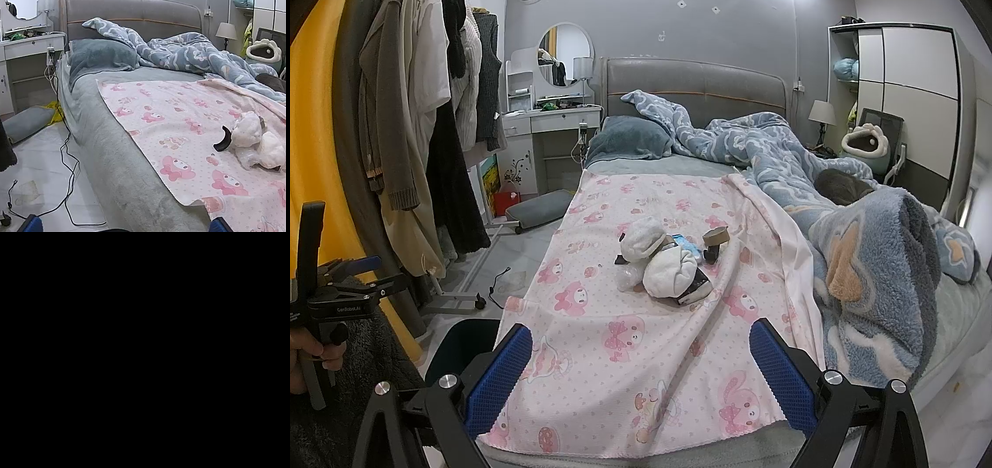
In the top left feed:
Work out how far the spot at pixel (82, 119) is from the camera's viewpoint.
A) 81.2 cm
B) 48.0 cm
A

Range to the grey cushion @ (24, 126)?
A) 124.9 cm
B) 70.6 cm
A

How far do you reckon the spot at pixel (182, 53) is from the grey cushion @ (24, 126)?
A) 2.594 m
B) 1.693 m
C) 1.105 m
C

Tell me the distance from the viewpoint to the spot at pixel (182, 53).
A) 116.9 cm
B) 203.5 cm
A

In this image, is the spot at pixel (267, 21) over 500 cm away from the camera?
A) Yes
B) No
B

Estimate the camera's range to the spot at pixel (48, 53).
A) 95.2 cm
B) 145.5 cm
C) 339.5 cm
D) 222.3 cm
B

